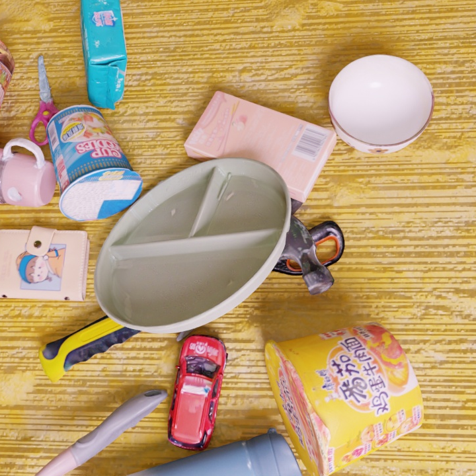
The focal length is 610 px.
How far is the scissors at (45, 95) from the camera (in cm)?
77.4
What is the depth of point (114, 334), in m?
0.642
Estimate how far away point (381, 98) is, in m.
0.661
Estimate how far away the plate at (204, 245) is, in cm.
63.4
